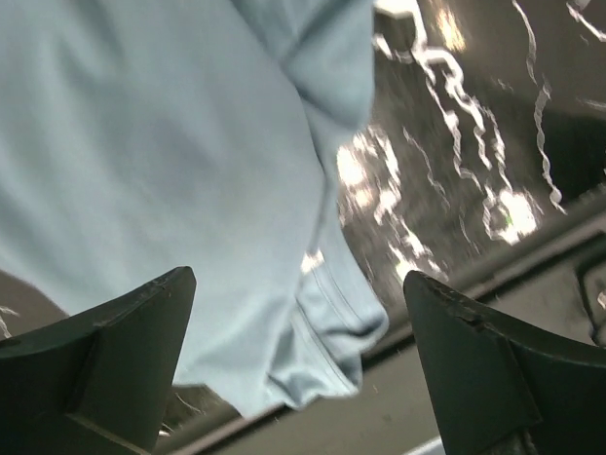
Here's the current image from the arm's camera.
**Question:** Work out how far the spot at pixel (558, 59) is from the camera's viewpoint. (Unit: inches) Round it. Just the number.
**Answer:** 8

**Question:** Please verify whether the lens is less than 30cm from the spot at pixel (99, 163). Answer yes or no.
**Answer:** Yes

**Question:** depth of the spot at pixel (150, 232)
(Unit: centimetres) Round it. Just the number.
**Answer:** 21

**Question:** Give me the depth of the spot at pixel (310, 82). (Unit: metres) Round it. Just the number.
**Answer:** 0.20

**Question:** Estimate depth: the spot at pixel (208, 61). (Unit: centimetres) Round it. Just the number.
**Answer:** 19

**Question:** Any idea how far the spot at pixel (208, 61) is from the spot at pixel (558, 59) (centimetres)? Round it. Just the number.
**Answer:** 19

